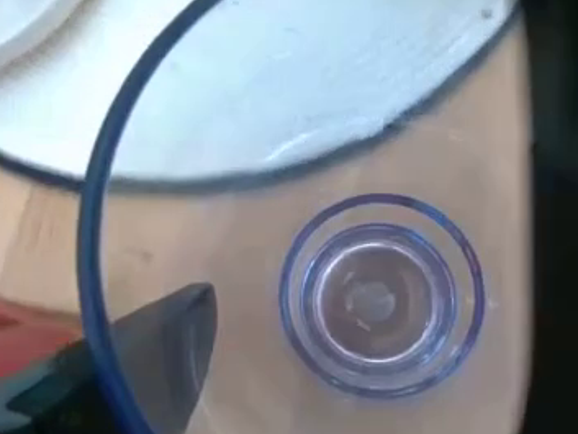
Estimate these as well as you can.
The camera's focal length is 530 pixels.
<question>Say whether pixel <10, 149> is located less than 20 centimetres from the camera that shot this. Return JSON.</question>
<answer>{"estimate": false}</answer>
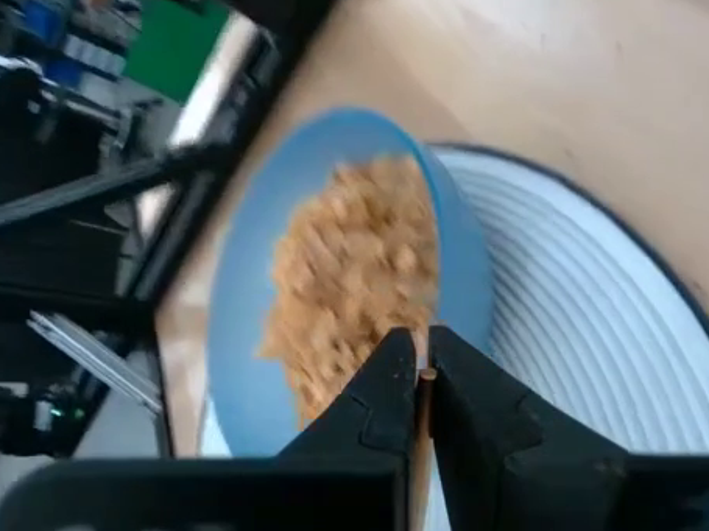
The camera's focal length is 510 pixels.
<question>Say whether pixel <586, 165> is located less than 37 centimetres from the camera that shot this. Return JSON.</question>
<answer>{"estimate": true}</answer>
